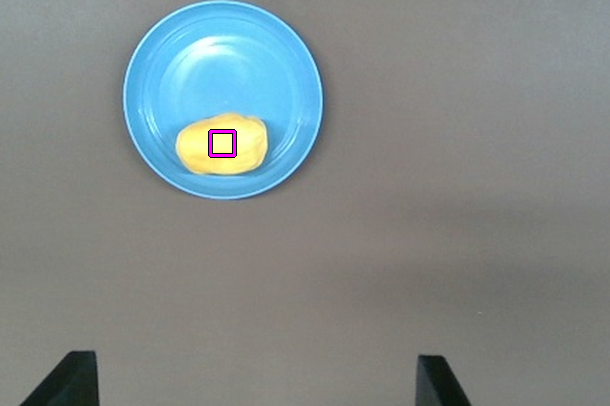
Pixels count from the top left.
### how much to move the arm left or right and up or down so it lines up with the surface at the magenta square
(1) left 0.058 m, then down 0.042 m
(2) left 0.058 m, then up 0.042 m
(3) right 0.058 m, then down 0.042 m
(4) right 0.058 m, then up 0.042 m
(2) left 0.058 m, then up 0.042 m

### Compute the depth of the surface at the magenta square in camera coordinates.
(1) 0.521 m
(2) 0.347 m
(1) 0.521 m

